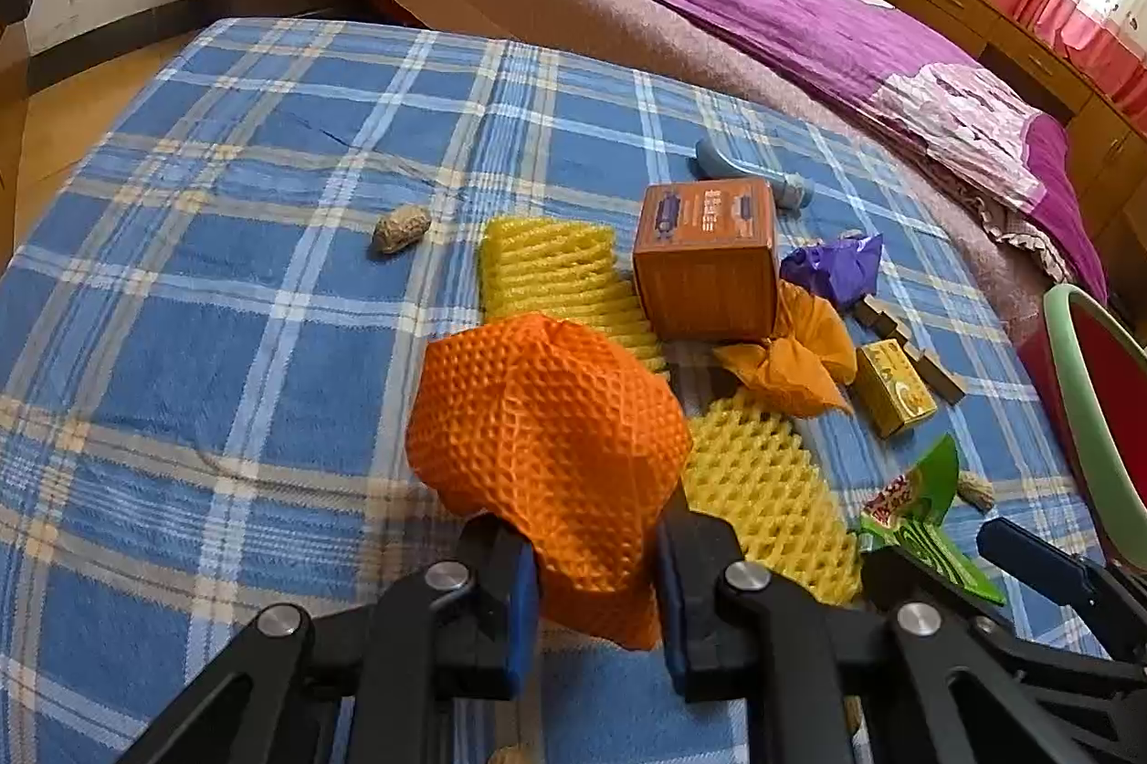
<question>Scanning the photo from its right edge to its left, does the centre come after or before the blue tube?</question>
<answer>after</answer>
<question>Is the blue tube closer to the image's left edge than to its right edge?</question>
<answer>no</answer>
